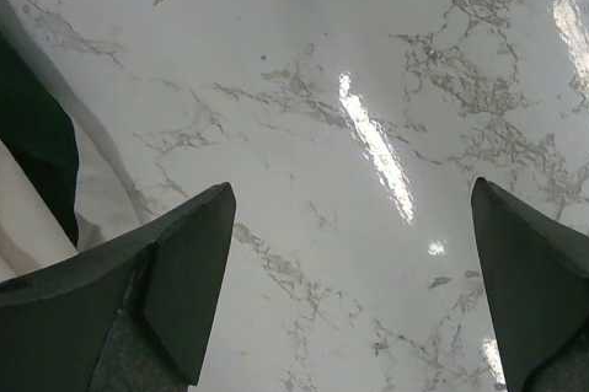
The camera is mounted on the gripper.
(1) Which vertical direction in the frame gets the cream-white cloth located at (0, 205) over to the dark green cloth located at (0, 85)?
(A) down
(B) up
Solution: (B) up
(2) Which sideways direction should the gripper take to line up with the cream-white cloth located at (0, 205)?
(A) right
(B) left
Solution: (B) left
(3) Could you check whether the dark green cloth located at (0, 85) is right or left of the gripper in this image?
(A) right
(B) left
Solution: (B) left
